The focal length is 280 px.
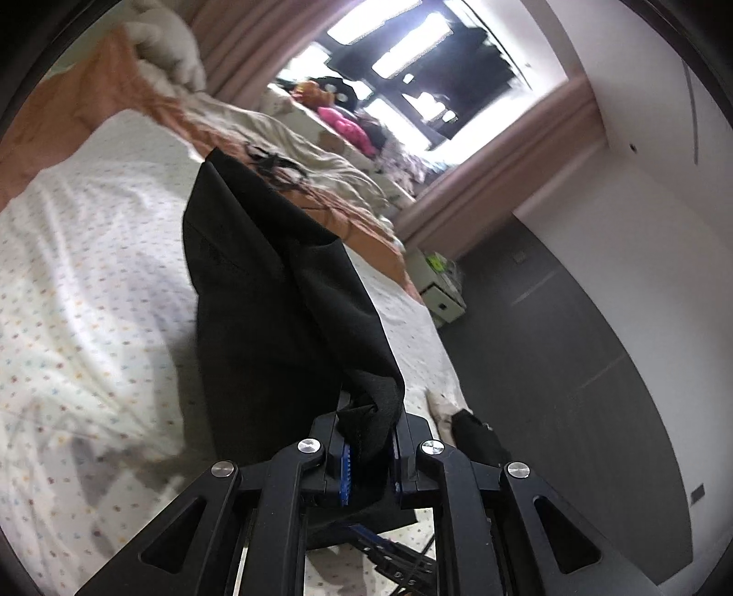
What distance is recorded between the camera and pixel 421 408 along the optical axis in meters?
0.682

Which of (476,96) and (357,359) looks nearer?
(357,359)

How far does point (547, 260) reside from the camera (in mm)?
1605

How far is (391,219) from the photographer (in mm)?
1795

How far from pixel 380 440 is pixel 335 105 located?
2.161m

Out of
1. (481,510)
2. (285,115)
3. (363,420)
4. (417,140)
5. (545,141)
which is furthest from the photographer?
(417,140)

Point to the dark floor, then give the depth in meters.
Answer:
[572, 367], 1.295 meters

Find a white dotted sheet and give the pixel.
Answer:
(82, 284)

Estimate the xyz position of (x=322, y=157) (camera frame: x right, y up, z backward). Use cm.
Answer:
(-22.1, 74.2, -113.0)

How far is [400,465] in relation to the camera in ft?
0.249

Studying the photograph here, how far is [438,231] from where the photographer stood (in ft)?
5.919

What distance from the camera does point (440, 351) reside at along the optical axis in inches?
40.00

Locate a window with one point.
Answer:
[412, 69]

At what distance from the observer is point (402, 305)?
986 mm

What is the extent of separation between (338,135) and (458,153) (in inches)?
43.93

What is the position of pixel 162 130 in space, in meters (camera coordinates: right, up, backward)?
(-0.519, 0.470, -0.436)

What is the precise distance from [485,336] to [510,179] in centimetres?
109.3

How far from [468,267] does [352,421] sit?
210.1 cm

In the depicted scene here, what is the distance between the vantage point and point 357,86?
1739 mm

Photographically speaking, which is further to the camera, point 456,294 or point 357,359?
point 456,294

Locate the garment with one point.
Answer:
(274, 294)
